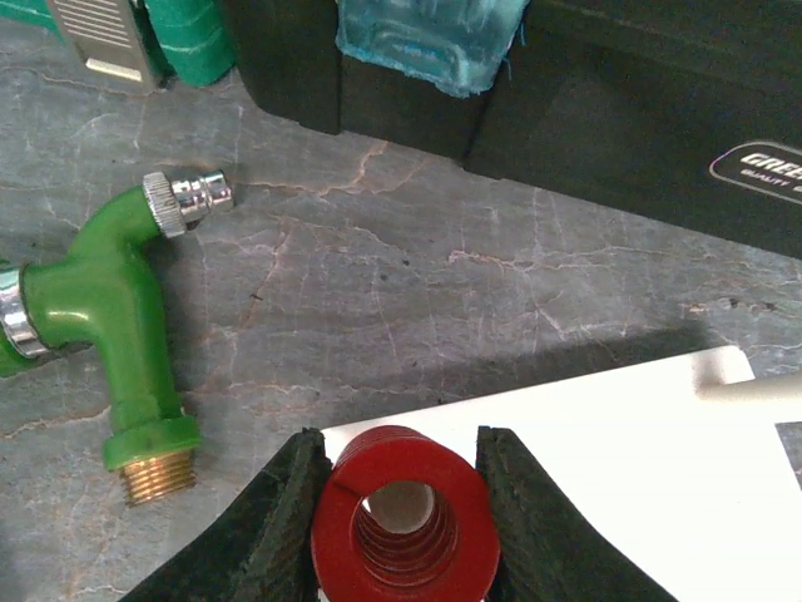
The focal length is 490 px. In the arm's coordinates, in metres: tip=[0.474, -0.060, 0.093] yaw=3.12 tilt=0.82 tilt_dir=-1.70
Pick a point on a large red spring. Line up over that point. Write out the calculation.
Large red spring: pixel (404, 527)
Where the gripper would land: (412, 478)
Error right in the picture ~ -0.001 m
Error up in the picture ~ -0.010 m
Picture right, in the arm's axes = (cos(yaw), sin(yaw)) = (cos(3.12), sin(3.12)) = (-1.000, 0.022)
Picture up, in the arm's axes = (-sin(yaw), cos(yaw)) = (-0.022, -1.000)
Move = error right * picture right + error up * picture up = -0.001 * (-1.000, 0.022) + (-0.010) * (-0.022, -1.000) = (0.001, 0.010) m
New position = tip + move = (0.474, -0.060) + (0.001, 0.010) = (0.475, -0.050) m
Distance to move = sqrt(0.001**2 + 0.010**2) = 0.010 m
Already lined up (within 0.02 m)? 0.010 < 0.02, so yes
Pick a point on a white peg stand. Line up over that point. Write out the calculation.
White peg stand: pixel (602, 478)
Where the gripper would land: (412, 478)
Error right in the picture ~ 0.069 m
Error up in the picture ~ 0.001 m
Picture right, in the arm's axes = (cos(yaw), sin(yaw)) = (cos(3.12), sin(3.12)) = (-1.000, 0.022)
Picture up, in the arm's axes = (-sin(yaw), cos(yaw)) = (-0.022, -1.000)
Move = error right * picture right + error up * picture up = 0.069 * (-1.000, 0.022) + 0.001 * (-0.022, -1.000) = (-0.069, 0.001) m
New position = tip + move = (0.474, -0.060) + (-0.069, 0.001) = (0.405, -0.059) m
Distance to move = sqrt((-0.069)**2 + 0.001**2) = 0.069 m
Already lined up (within 0.02 m)? 0.069 >= 0.02, so no
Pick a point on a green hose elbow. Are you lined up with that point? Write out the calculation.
Green hose elbow: pixel (107, 315)
Where the gripper would land: (412, 478)
Error right in the picture ~ -0.091 m
Error up in the picture ~ 0.049 m
Picture right, in the arm's axes = (cos(yaw), sin(yaw)) = (cos(3.12), sin(3.12)) = (-1.000, 0.022)
Picture up, in the arm's axes = (-sin(yaw), cos(yaw)) = (-0.022, -1.000)
Move = error right * picture right + error up * picture up = -0.091 * (-1.000, 0.022) + 0.049 * (-0.022, -1.000) = (0.090, -0.051) m
New position = tip + move = (0.474, -0.060) + (0.090, -0.051) = (0.564, -0.111) m
Distance to move = sqrt(0.090**2 + (-0.051)**2) = 0.103 m
Lined up (within 0.02 m)? 0.103 >= 0.02, so no
